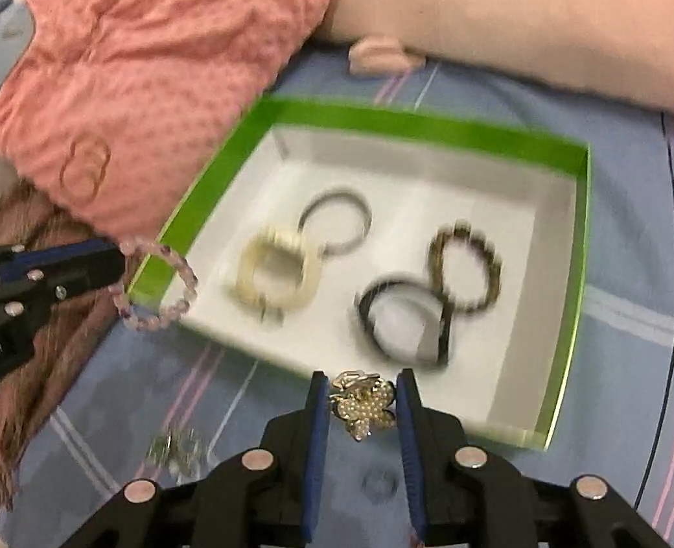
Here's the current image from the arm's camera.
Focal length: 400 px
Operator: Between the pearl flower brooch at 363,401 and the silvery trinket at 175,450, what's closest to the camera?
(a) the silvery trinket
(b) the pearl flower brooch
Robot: (b) the pearl flower brooch
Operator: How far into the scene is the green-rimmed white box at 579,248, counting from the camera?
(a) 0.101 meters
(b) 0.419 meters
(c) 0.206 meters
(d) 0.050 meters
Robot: (c) 0.206 meters
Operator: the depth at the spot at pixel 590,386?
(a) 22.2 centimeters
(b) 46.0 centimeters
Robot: (a) 22.2 centimeters
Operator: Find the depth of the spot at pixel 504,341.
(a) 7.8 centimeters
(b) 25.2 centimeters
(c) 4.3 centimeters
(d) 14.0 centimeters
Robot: (b) 25.2 centimeters
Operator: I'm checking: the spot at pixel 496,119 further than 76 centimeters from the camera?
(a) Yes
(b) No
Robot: (b) No
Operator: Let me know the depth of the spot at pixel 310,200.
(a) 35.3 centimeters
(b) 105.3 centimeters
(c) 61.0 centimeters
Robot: (a) 35.3 centimeters
